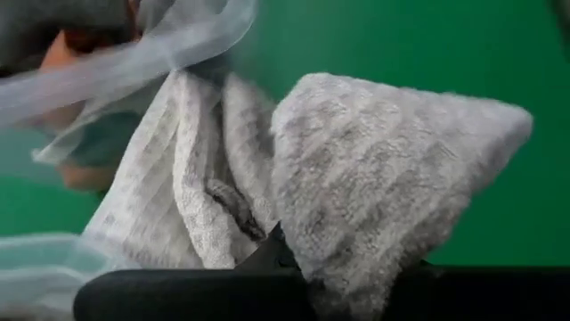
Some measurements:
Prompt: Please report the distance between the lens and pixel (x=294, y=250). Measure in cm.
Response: 6.5 cm

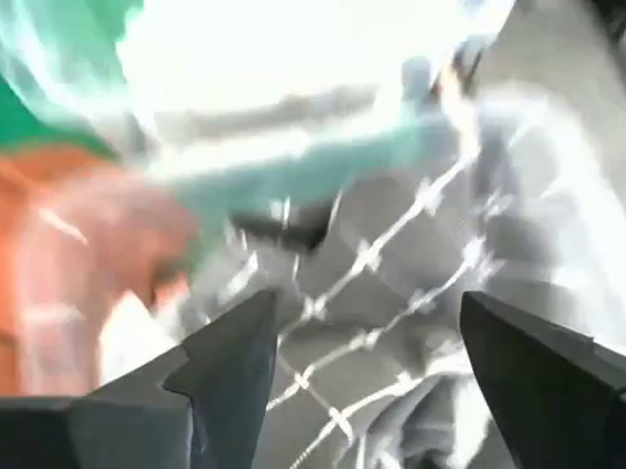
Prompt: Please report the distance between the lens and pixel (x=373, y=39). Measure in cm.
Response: 21.7 cm

